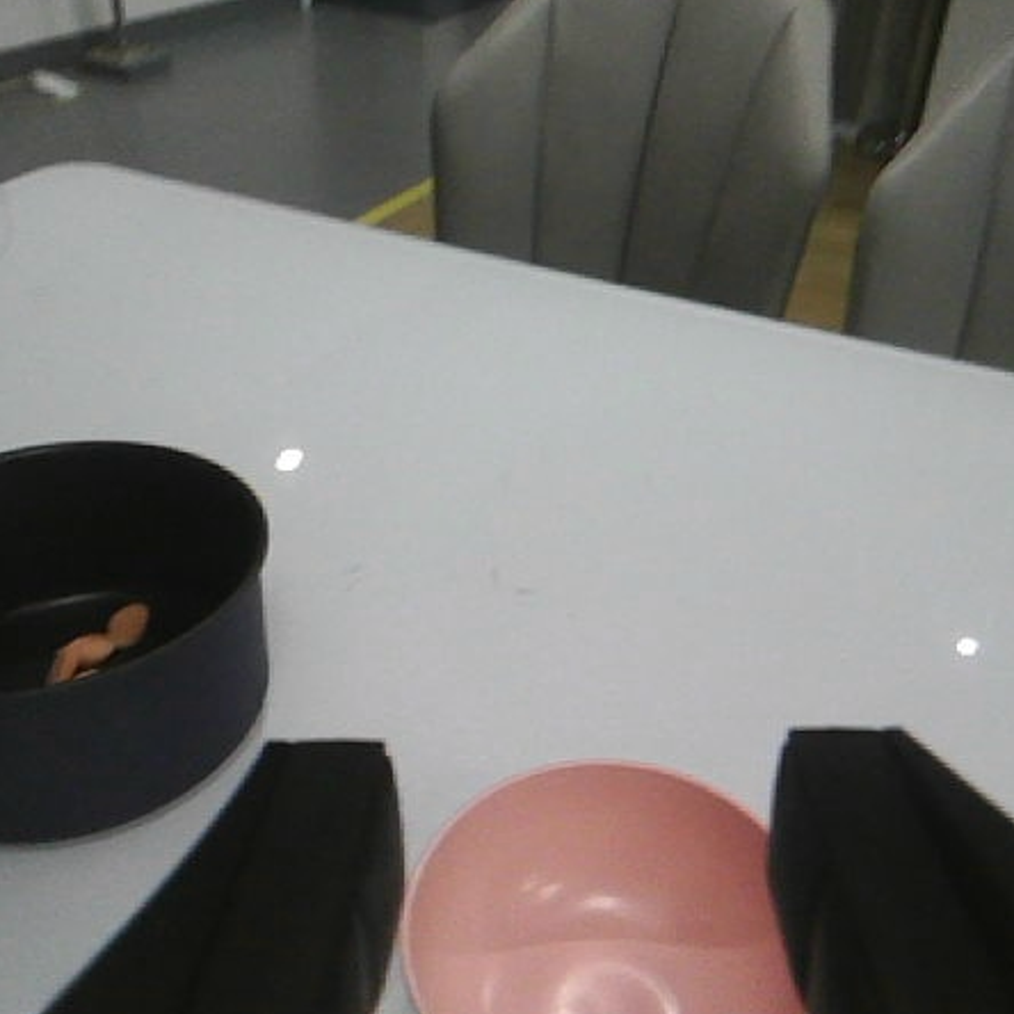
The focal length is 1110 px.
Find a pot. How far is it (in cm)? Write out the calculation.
Position in the image: (5, 558)
Edge pixels: (51, 446), (51, 839)
Size in pixels = 839 − 446 = 393 px
Actual size ≈ 17.5 cm
Distance = focal length × actual size / size in pixels = 1110 × 17.5 / 393 = 49.4 cm
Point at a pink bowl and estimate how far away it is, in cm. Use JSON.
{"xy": [590, 935], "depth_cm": 40.1}
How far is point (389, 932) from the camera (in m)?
0.102
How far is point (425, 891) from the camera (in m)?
0.364
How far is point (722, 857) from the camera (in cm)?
39.6
